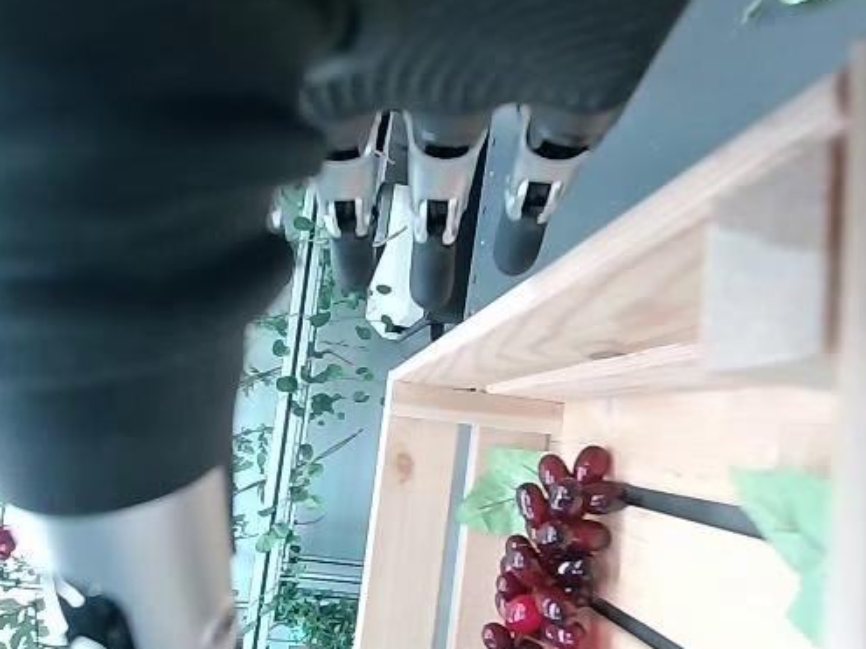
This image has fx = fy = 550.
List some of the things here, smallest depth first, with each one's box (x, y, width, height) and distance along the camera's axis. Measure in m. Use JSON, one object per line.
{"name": "green leaf", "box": [730, 469, 101, 175], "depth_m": 0.204}
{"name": "green leaf", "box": [457, 448, 85, 87], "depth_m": 0.407}

